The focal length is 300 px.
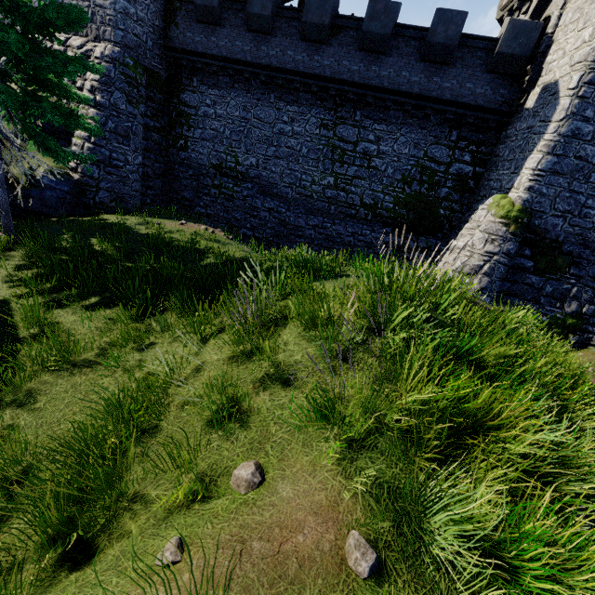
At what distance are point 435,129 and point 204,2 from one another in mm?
13591

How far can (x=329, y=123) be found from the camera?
53.9 ft

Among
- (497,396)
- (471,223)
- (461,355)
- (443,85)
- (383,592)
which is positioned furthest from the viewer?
(443,85)

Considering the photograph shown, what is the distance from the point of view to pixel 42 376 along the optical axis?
216 inches

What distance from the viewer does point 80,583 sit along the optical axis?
8.72 feet

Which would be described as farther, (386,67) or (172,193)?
(172,193)

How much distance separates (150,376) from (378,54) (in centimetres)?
1746

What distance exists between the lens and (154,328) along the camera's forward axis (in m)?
6.65

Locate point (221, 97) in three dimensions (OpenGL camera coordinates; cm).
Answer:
(-448, 1184, -1758)

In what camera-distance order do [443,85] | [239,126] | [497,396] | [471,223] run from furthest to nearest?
1. [239,126]
2. [443,85]
3. [471,223]
4. [497,396]

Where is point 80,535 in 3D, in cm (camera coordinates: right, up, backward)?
(-237, -260, -325)

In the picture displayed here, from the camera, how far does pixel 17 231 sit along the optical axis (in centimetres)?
1180

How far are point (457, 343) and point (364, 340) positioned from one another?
143 centimetres

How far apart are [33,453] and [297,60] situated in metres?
18.8

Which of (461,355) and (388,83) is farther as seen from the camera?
(388,83)

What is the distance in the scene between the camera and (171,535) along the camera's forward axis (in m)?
2.82

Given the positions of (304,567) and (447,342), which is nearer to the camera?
(304,567)

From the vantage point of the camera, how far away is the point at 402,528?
277 centimetres

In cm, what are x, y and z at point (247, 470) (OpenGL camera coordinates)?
(-53, -186, -320)

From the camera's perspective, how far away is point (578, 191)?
38.3 feet

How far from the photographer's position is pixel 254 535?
2.56 meters

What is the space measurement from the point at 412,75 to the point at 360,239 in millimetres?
8108

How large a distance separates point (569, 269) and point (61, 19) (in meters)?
19.4
